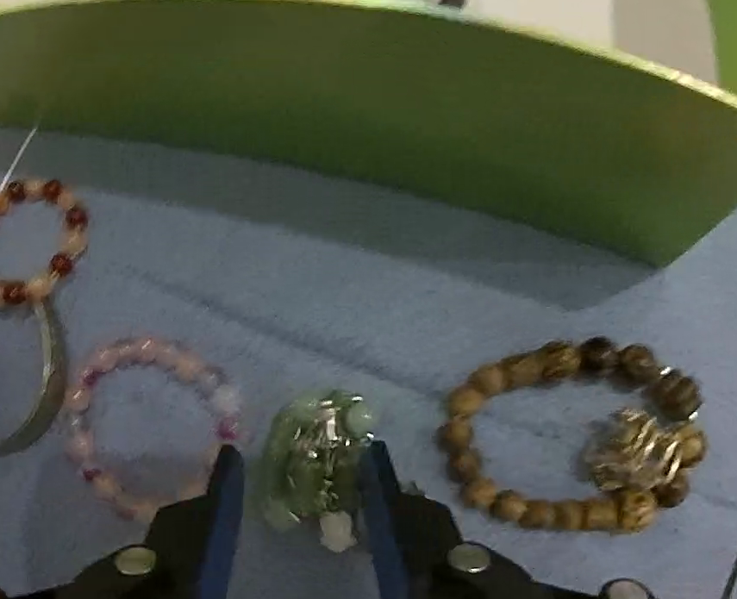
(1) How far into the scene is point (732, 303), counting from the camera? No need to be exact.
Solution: 14 cm
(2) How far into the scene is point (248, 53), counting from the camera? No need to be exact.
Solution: 11 cm
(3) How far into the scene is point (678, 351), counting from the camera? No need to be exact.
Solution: 13 cm
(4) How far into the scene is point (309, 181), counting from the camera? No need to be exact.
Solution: 16 cm
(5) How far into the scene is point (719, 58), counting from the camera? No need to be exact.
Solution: 11 cm
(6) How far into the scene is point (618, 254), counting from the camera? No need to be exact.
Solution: 14 cm
